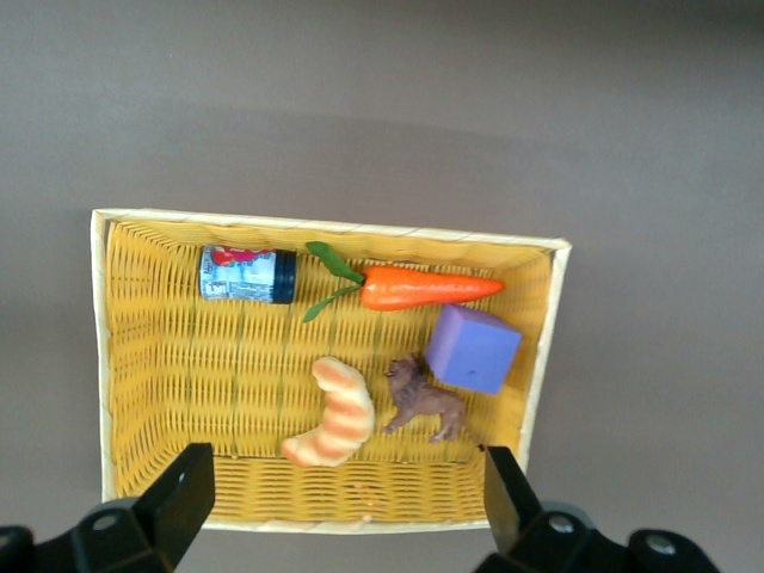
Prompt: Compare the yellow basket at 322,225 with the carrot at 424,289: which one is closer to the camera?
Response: the yellow basket

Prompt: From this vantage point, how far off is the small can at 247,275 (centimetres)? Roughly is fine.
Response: 38 centimetres

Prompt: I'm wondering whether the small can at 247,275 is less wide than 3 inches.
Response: yes

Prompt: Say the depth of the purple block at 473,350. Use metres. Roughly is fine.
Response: 0.41 metres

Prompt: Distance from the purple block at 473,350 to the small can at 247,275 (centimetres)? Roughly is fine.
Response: 21 centimetres

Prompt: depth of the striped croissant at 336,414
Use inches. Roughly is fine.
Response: 17 inches

